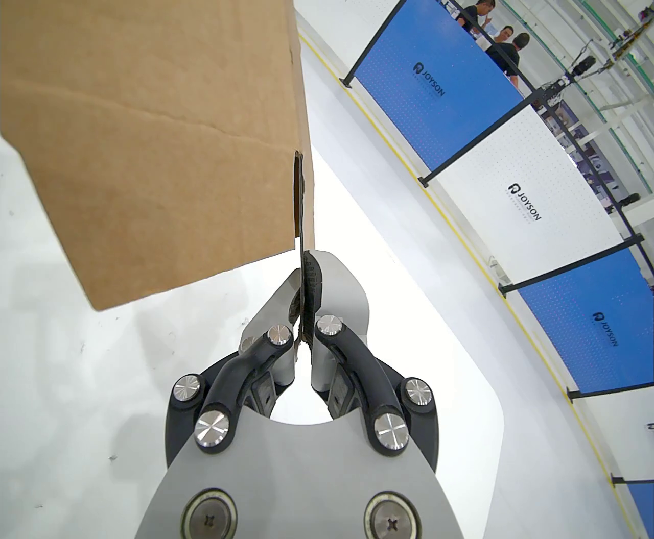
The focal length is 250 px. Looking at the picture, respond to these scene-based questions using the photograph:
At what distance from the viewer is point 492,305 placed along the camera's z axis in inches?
84.28

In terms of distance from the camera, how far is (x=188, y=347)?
0.729 feet

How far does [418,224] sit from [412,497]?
220.8cm

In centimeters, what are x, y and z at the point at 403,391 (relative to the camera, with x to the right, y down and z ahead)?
(3.0, 3.7, 7.1)

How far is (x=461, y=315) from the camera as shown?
5.807ft

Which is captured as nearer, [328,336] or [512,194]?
[328,336]

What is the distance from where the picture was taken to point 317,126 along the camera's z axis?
1.835 m

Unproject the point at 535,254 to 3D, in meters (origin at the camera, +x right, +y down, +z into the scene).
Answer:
(2.217, -0.128, 2.132)

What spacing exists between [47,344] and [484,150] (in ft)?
9.427

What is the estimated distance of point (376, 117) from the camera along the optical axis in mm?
2521

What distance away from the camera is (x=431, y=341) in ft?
1.294

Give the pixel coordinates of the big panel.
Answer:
[147, 127]

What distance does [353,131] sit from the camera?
6.948ft

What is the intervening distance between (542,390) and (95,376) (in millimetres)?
3154

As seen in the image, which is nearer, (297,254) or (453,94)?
(297,254)

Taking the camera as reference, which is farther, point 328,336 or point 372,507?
point 328,336

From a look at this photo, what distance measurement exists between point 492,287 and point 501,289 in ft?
0.614

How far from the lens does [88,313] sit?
0.645 ft
